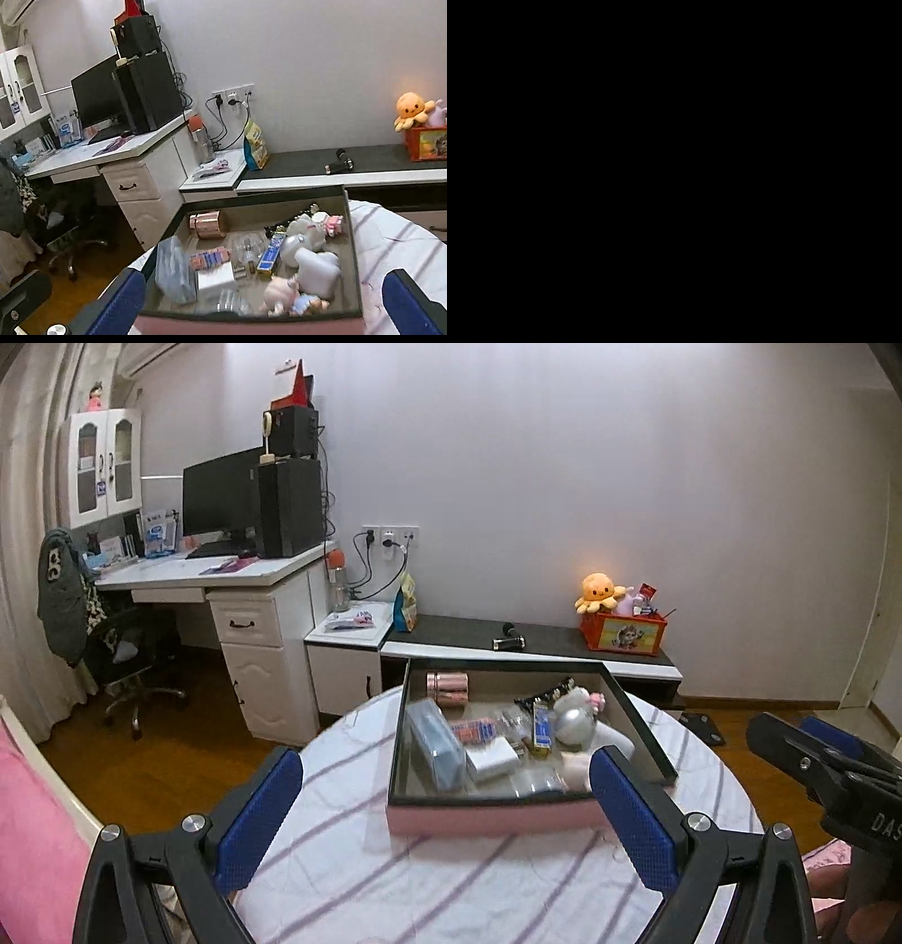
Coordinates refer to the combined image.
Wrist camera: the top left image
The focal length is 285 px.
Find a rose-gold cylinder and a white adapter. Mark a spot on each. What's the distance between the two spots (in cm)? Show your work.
Rose-gold cylinder: pixel (206, 221), depth ≈ 44.8 cm
White adapter: pixel (215, 274), depth ≈ 36.3 cm
Difference across the image ≈ 6.7 cm
Depth difference = 44.8 − 36.3 = 8.5 cm
Total distance = √(difference across the image² + depth difference²) = √(6.7² + 8.5²) = 10.8 cm
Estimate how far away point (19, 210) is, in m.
1.221
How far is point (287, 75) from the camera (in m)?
1.293
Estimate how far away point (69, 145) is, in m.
1.838
